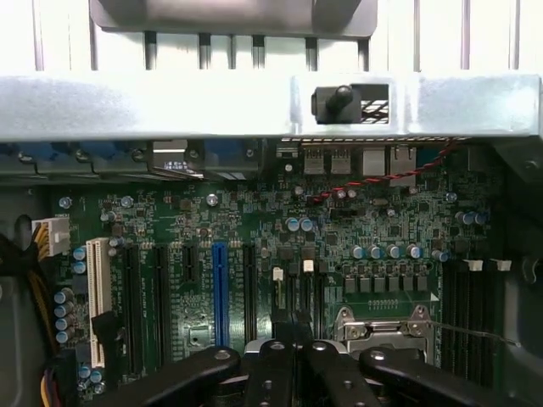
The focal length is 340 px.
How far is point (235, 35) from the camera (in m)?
0.25
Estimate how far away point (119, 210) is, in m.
0.23
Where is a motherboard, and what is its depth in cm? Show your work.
Position in the image: (195, 262)
Endpoints: (59, 289), (490, 246)
Apparent span = √((490 − 59)² + (289 − 246)²) = 433 px
Actual span ≈ 30.8 cm
Depth = focal length × actual span / apparent span = 340 × 30.8 / 433 = 24.2 cm
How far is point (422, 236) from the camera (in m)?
0.24
